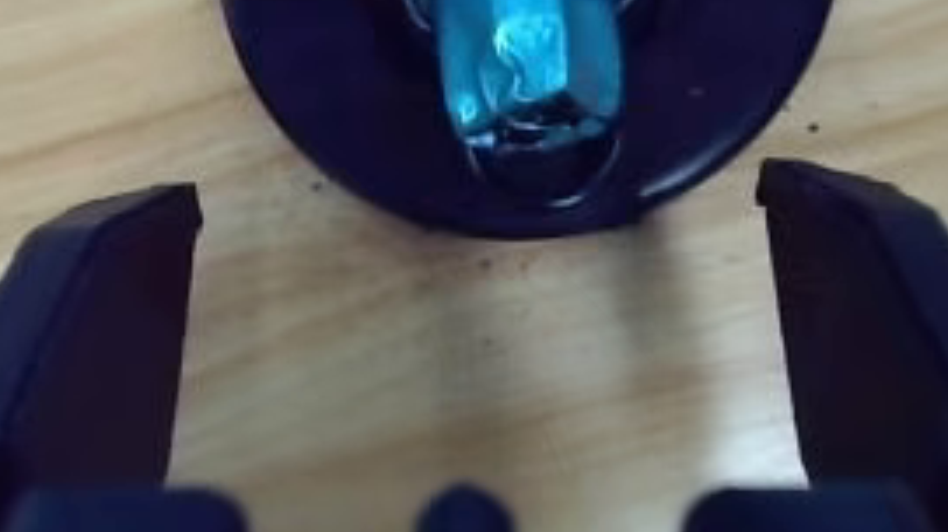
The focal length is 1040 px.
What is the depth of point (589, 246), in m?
0.182
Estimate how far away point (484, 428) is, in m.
0.178
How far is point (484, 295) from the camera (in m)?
0.182
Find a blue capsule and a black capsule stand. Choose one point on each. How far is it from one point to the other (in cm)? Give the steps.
Blue capsule: at (522, 57), depth ~ 14.6 cm
Black capsule stand: at (362, 110), depth ~ 18.3 cm
Gap in the image plane ~ 2.6 cm
Depth gap = 18.3 - 14.6 = 3.7 cm
Straight-line distance = sqrt(gap in the image plane**2 + depth gap**2) = sqrt(2.6**2 + 3.7**2) = 4.5 cm
